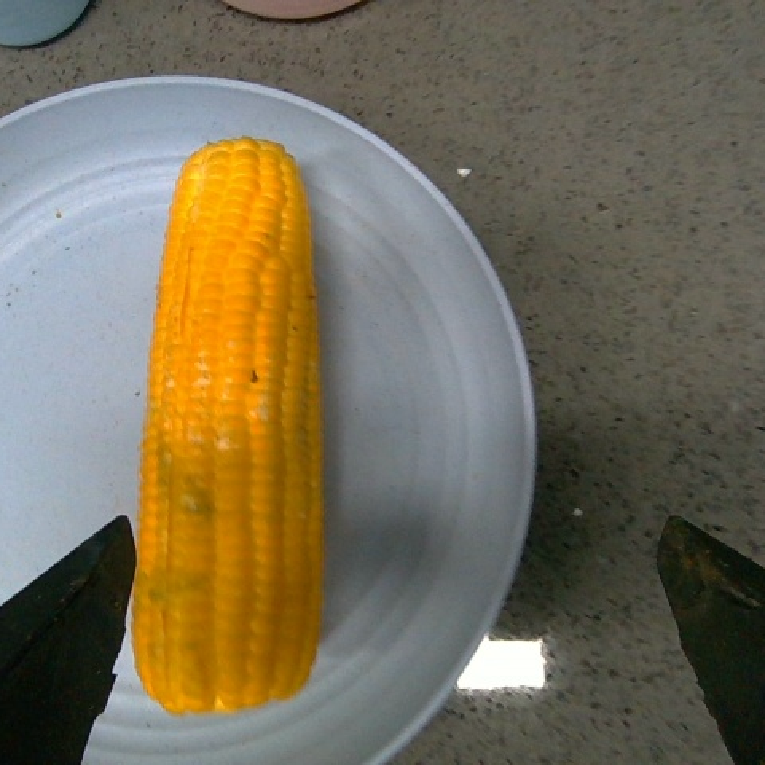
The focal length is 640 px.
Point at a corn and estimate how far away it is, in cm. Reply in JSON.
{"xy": [227, 585], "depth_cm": 15.1}
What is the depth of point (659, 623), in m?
0.189
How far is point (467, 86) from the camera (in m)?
0.224
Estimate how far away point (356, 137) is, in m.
0.193
